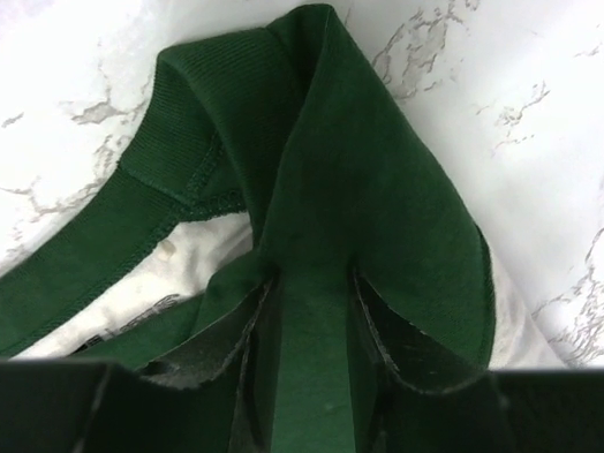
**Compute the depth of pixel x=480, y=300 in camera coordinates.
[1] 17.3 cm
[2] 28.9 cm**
1

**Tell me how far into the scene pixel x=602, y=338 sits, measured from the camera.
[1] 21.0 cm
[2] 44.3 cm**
1

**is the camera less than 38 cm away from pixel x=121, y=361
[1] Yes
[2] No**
1

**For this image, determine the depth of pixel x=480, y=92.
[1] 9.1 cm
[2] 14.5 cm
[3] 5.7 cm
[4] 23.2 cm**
2

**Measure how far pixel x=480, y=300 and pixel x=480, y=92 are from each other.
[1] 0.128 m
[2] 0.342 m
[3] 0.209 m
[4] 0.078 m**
4

